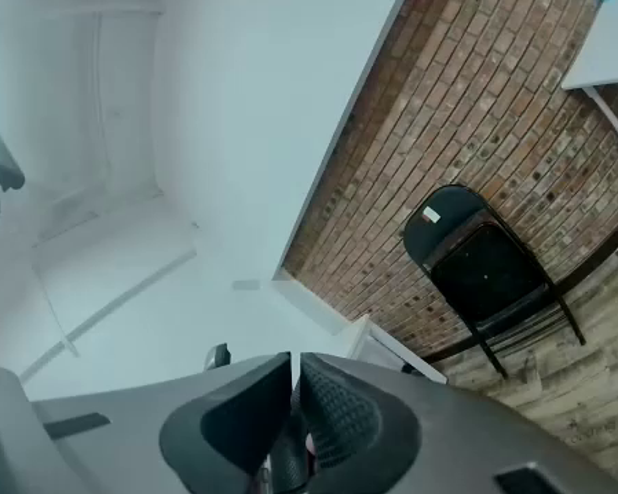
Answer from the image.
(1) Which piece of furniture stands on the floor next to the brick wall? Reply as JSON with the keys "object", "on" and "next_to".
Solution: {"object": "black folding chair", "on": "floor", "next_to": "brick wall"}
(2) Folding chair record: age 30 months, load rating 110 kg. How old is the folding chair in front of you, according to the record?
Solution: The folding chair is 30 months old.
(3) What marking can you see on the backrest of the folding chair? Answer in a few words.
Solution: A small white label
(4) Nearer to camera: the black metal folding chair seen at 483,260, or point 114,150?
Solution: the black metal folding chair seen at 483,260
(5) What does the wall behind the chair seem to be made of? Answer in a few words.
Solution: Reddish-brown brick
